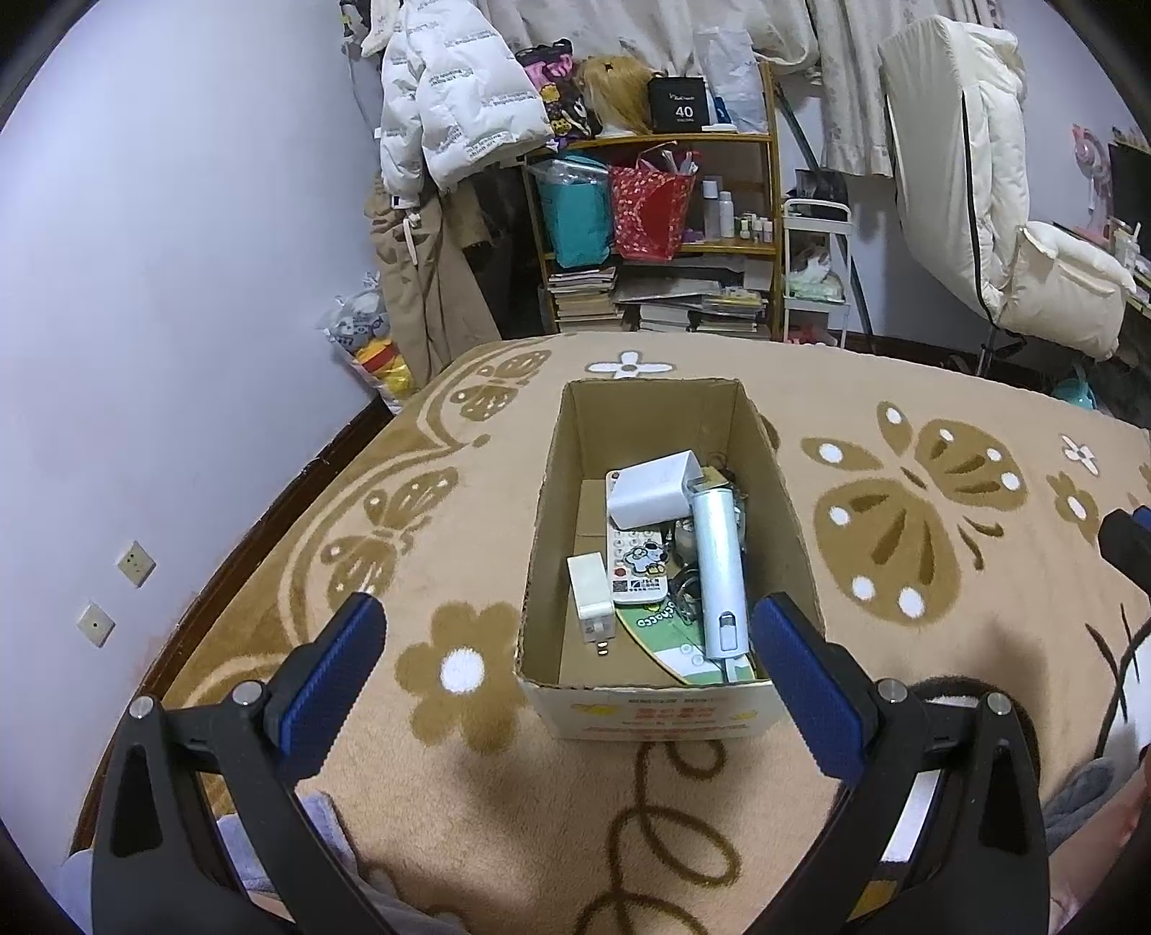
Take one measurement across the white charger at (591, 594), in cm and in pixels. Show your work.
Physical size: about 6.3 cm
Edges: (582, 554), (602, 643)
Size in pixels = sqrt((602 - 582)^2 + (643 - 554)^2) = 91 px
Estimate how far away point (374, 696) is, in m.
0.276
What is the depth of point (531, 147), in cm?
82.3
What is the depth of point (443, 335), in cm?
125.0
